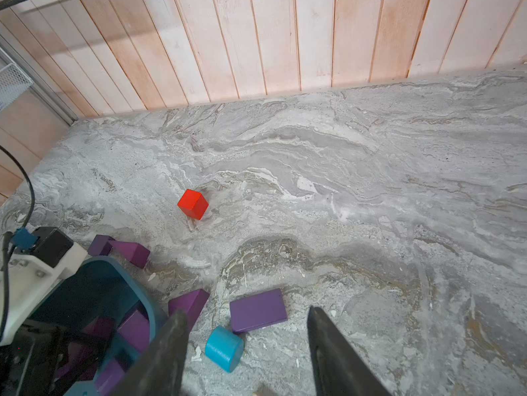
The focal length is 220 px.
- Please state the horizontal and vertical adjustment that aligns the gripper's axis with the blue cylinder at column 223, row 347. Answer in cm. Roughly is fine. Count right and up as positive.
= -3, -14
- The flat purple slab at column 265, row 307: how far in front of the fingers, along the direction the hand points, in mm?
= 104
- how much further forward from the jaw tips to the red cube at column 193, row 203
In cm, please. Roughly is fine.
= 23
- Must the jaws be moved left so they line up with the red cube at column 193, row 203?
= Yes
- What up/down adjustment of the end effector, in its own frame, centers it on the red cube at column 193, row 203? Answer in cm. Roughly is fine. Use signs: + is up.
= -7
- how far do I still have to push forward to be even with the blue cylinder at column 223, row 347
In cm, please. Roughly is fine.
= 7
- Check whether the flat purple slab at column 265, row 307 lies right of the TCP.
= Yes
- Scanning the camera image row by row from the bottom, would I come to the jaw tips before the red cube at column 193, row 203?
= Yes
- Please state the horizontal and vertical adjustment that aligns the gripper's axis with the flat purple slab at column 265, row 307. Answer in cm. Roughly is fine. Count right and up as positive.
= 2, -13
